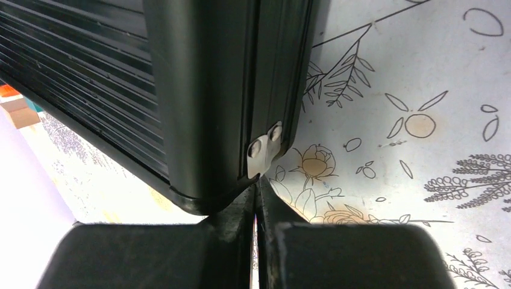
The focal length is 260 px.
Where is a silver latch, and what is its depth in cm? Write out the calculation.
Pixel: (265, 147)
Edges: (247, 177), (280, 121)
Size in pixels = sqrt((280 - 247)^2 + (177 - 121)^2) = 65 px
Physical size ≈ 2.3 cm
Distance from the camera = focal length * physical size / size in pixels = 260 * 2.3 / 65 = 9.2 cm
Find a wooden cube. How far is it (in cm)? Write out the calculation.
Pixel: (23, 117)
Edges: (12, 100), (28, 125)
Size in pixels = sqrt((28 - 12)^2 + (125 - 100)^2) = 30 px
Physical size ≈ 4.1 cm
Distance from the camera = focal length * physical size / size in pixels = 260 * 4.1 / 30 = 35.5 cm
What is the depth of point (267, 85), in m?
0.075
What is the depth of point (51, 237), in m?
0.634
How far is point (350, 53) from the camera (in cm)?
9.4
